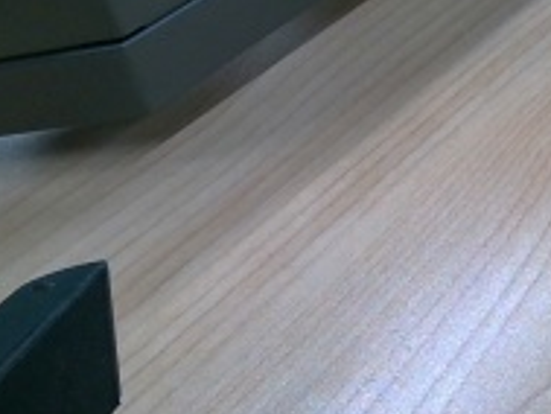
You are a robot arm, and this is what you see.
Estimate how far from the lens the spot at (430, 240) is. (in centimetres)
13.5
Estimate how far from the lens the spot at (406, 158) is. (in centimetres)
15.4
Estimate how far from the lens the spot at (71, 167) is. (in centimetres)
17.3
Estimate how far from the lens the spot at (275, 36) is. (in centimetres)
20.1
